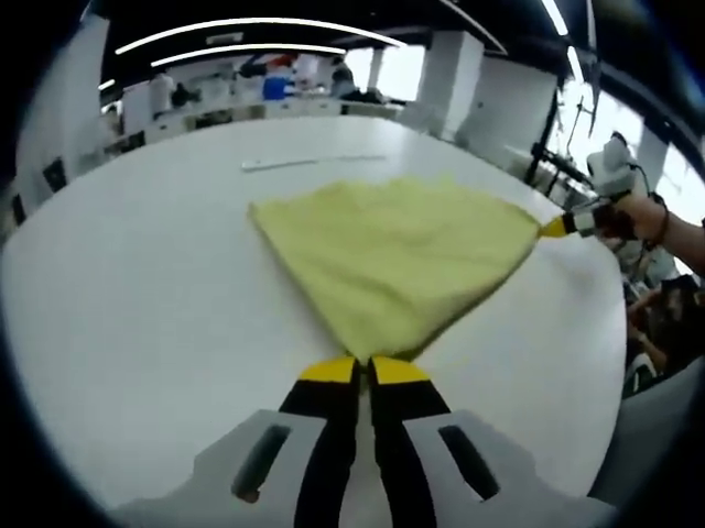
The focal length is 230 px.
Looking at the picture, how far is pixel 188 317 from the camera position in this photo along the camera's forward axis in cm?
12.5

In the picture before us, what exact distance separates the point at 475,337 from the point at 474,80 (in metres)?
5.04

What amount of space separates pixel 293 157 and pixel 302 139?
0.536 feet

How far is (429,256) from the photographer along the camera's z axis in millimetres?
196

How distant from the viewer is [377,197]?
27.3cm

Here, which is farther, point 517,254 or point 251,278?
point 517,254

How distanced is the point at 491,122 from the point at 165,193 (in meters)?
5.08

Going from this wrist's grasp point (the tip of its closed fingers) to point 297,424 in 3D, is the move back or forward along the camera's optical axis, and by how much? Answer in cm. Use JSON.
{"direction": "back", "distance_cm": 6.6}

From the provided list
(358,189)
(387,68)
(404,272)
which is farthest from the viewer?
(387,68)

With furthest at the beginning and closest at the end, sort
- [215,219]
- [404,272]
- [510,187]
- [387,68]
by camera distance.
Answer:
[387,68] → [510,187] → [215,219] → [404,272]

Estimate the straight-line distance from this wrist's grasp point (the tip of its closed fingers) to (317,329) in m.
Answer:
0.03

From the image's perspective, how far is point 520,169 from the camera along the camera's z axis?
5.449ft

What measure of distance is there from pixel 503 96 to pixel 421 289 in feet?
16.89

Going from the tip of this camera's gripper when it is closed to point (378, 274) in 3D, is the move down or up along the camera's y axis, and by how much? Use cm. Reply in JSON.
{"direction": "up", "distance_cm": 3.9}

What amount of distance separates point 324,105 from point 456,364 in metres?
2.47

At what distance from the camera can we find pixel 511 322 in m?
0.16

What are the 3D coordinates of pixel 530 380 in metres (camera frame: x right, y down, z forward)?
(0.123, 0.088, 0.120)

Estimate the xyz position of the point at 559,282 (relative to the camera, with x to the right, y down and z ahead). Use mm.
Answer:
(247, 29, 216)

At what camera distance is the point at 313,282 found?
158 millimetres

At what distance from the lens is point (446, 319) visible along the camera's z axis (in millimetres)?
153

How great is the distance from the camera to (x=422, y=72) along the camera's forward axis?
139.35 inches

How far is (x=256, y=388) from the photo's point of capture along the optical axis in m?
0.10

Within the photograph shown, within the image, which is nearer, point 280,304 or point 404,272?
point 280,304

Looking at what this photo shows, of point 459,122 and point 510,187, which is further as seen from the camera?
point 459,122

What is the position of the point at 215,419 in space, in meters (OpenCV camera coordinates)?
(-0.077, 0.085, 0.083)

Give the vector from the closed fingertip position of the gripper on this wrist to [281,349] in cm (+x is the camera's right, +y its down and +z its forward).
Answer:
(-4.5, 0.3, 0.1)

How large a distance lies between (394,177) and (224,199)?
0.832 ft
